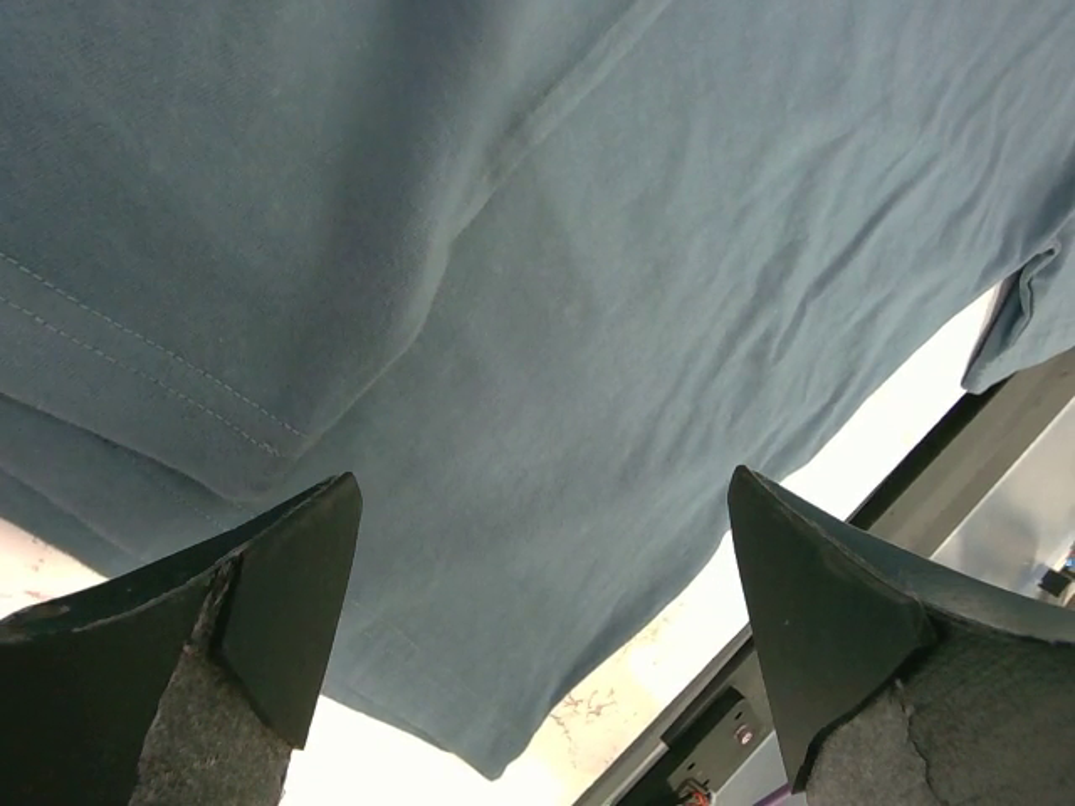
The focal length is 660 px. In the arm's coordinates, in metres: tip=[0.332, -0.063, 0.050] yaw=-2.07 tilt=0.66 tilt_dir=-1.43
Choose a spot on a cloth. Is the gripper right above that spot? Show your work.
Cloth: pixel (531, 264)
Going straight down, the gripper lands at: (458, 410)
Offset right in the picture: about 0.024 m
Offset up in the picture: about 0.038 m
Picture right, in the arm's axes = (cos(yaw), sin(yaw)) = (cos(-2.07), sin(-2.07)) = (-0.479, -0.878)
Picture up, in the arm's axes = (-sin(yaw), cos(yaw)) = (0.878, -0.479)
Move = offset right * picture right + offset up * picture up = 0.024 * (-0.479, -0.878) + 0.038 * (0.878, -0.479) = (0.022, -0.039) m
Goal = tip + move = (0.332, -0.063) + (0.022, -0.039) = (0.354, -0.102) m
Length of the move = sqrt(0.022^2 + (-0.039)^2) = 0.045 m
Lined up (within 0.02 m)? 0.045 >= 0.02, so no
